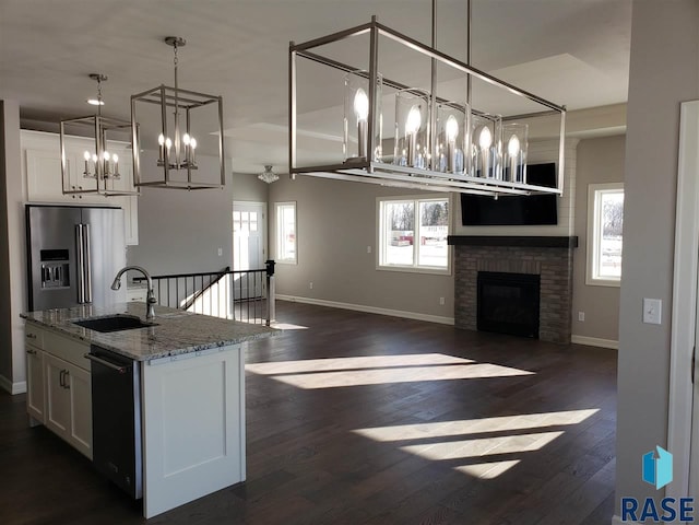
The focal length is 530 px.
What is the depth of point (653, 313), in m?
2.557
